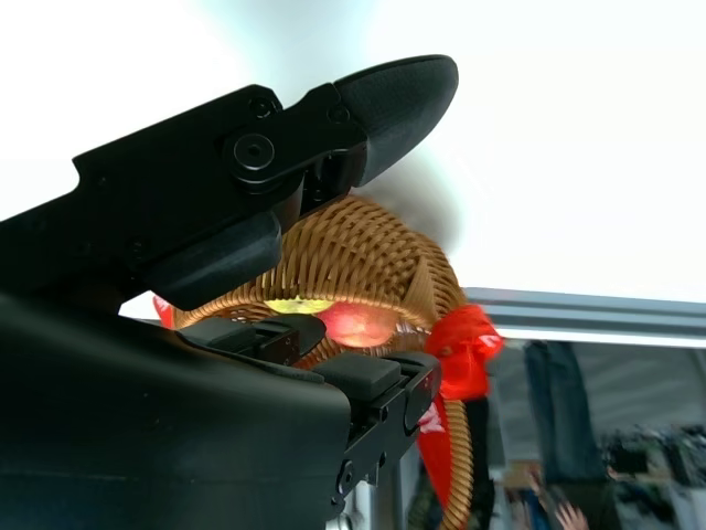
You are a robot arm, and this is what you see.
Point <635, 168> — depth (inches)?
11 in
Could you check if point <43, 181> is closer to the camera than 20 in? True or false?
true
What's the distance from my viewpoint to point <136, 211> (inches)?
3 in
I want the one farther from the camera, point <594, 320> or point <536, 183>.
point <594, 320>
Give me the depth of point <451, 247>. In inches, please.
14 in
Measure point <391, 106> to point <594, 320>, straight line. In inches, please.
19 in
